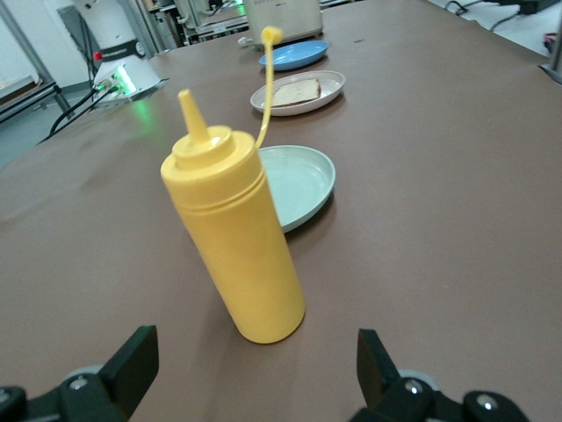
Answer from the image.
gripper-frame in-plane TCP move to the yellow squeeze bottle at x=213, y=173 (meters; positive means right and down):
(-0.028, -0.078)
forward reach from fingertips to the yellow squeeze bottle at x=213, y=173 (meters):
0.038
